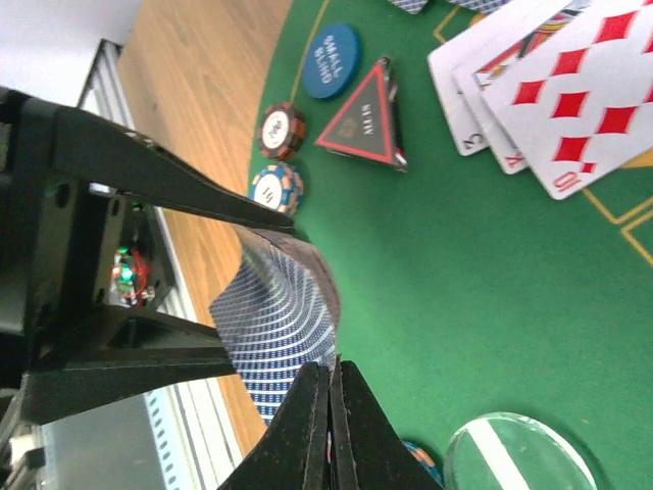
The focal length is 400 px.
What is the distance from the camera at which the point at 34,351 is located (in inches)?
4.91

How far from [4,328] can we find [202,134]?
11.31 inches

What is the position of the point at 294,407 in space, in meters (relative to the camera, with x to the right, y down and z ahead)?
(-0.006, 0.028, 0.069)

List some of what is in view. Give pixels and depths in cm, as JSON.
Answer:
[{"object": "blue-backed card", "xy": [278, 326], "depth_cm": 12.9}, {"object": "green felt mat", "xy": [491, 306], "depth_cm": 18.5}]

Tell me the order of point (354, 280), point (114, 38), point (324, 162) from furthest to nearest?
point (114, 38)
point (324, 162)
point (354, 280)

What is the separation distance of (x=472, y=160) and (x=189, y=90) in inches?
12.28

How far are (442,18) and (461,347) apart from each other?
6.71 inches

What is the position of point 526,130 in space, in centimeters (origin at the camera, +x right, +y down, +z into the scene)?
(8.6, -5.0, 17.1)

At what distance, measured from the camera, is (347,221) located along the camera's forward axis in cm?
24.6

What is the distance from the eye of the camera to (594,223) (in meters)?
0.159

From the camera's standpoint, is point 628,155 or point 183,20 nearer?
point 628,155

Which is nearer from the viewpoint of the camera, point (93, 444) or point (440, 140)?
point (440, 140)

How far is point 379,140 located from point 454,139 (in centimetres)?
4.0

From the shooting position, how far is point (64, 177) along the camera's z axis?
0.402ft

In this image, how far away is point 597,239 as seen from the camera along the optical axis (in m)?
0.158

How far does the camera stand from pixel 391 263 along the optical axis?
0.223 m

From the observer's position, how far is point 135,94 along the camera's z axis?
1.603 ft

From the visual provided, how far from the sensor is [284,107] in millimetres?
272
